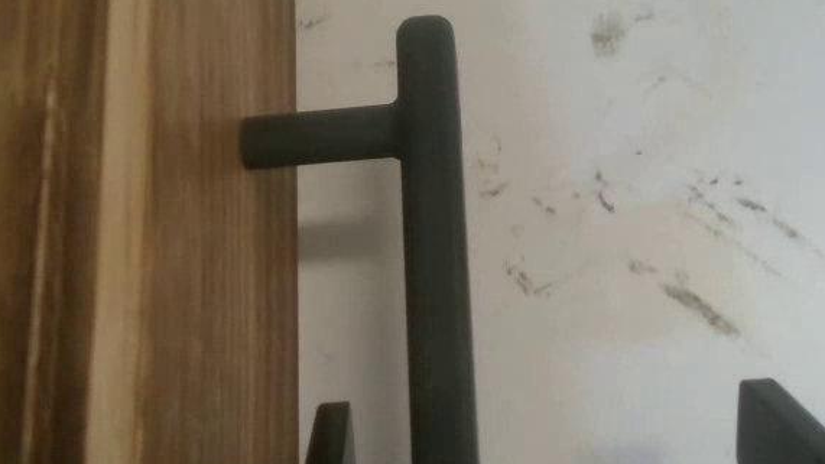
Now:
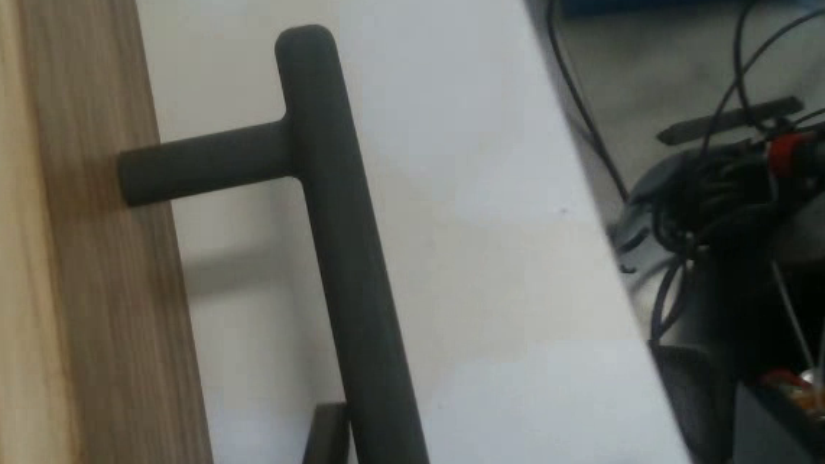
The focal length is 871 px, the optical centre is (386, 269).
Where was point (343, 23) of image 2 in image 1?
out of view
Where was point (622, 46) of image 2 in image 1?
out of view
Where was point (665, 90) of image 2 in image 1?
out of view
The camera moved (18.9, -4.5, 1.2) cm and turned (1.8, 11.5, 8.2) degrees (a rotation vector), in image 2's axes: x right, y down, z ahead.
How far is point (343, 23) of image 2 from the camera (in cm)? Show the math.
Same point in image 1: out of view, so can't triangulate
Depth ~ 29.6 cm
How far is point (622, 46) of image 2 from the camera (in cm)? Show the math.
Same point in image 1: out of view, so can't triangulate
Depth ~ 82.4 cm
